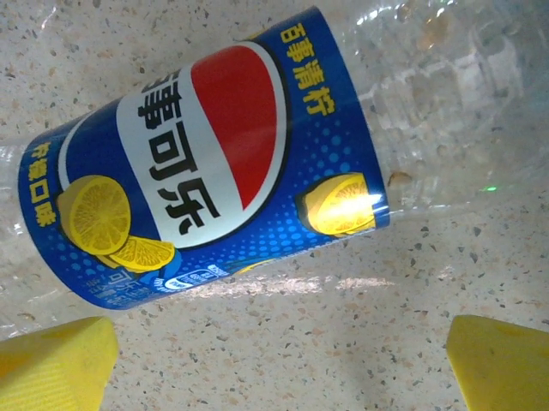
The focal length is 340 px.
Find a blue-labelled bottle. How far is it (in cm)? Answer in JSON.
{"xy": [358, 116], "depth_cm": 6.2}
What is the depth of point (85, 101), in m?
0.127
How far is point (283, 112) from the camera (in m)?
0.063
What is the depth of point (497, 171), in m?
0.115
